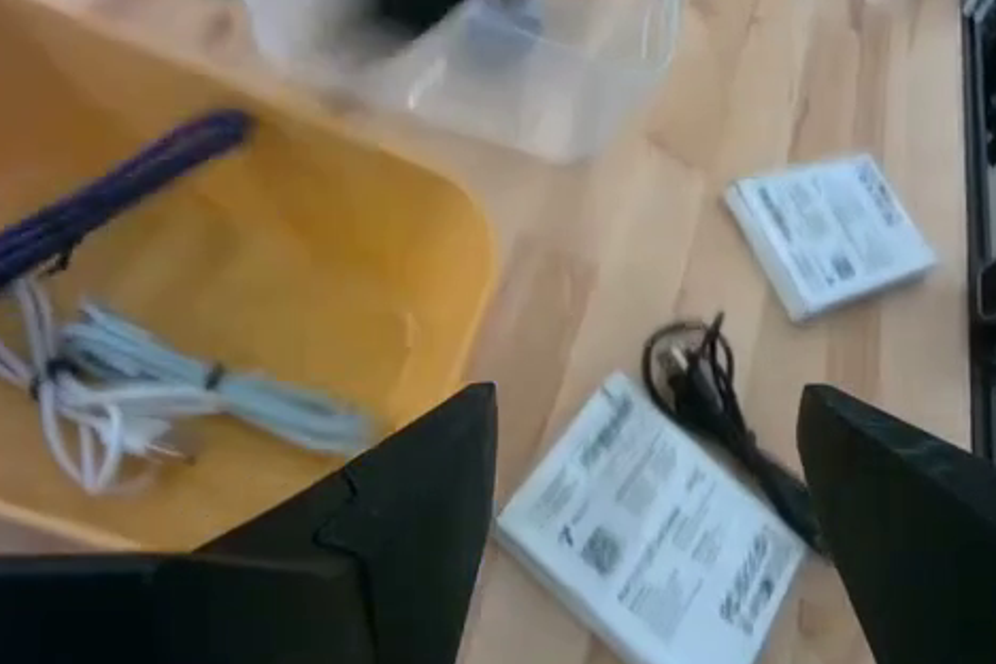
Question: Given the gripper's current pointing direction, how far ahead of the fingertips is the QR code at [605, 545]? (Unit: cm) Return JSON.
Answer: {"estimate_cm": 12.3}

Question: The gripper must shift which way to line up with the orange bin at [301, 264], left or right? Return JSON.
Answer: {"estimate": "left"}

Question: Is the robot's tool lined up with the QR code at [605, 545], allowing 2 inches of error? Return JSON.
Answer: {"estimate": false}

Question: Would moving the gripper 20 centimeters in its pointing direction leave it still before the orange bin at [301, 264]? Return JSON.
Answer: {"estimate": false}

